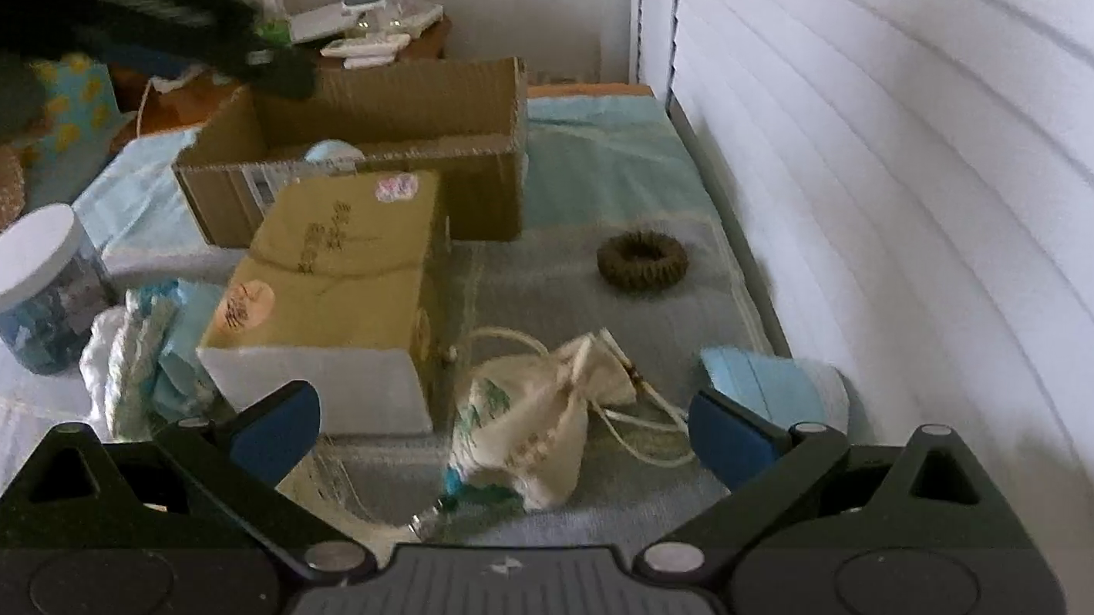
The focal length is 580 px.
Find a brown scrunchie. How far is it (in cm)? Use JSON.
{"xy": [639, 259], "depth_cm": 29.8}
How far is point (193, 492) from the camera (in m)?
0.068
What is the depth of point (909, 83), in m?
0.153
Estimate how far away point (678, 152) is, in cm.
41.3
